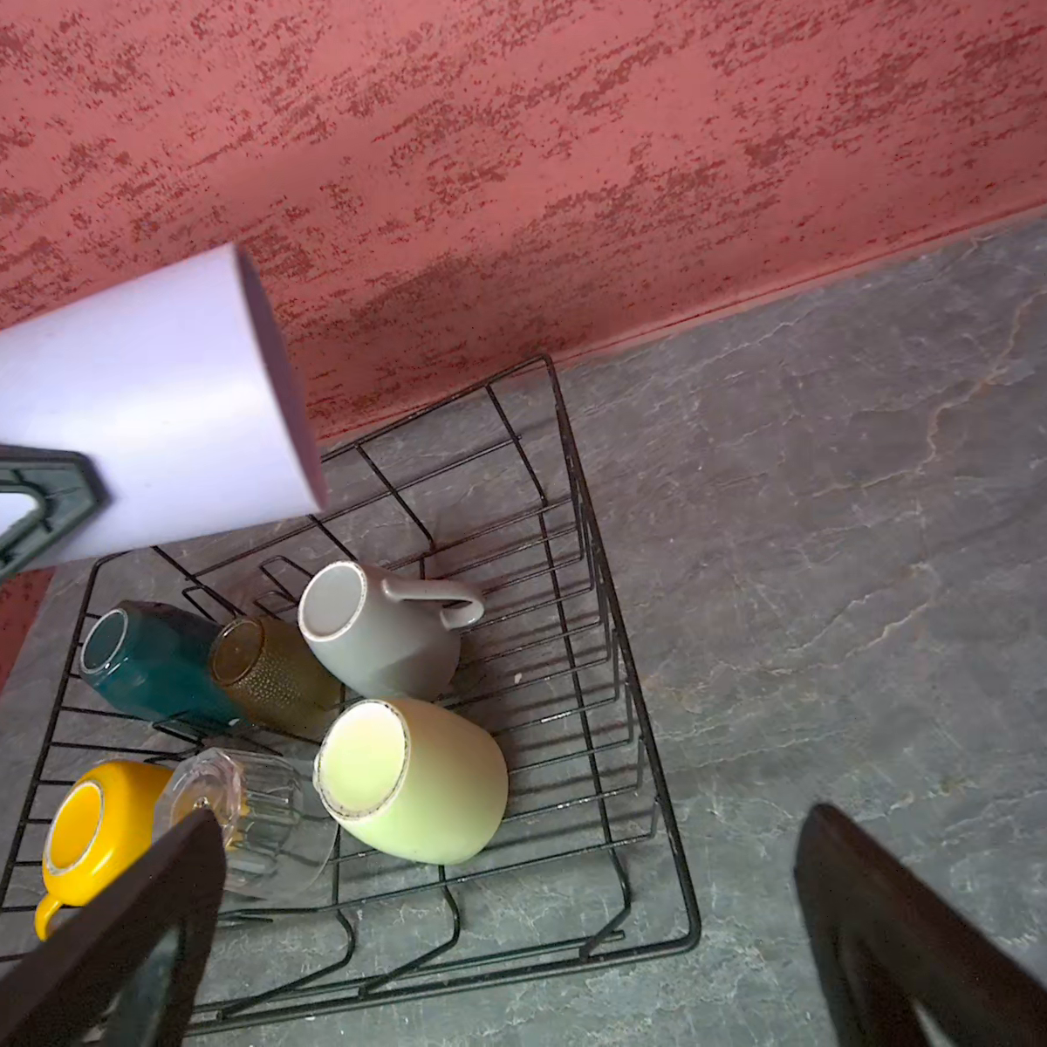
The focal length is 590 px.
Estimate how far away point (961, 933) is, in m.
0.067
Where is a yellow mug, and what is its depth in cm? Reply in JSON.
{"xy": [106, 812], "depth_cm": 36.8}
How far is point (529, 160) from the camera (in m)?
0.442
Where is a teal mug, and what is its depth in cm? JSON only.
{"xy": [147, 645], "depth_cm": 42.7}
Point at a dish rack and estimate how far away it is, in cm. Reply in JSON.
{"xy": [578, 896], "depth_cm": 35.8}
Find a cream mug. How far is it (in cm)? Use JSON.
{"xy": [380, 634], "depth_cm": 37.1}
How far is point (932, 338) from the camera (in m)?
0.437
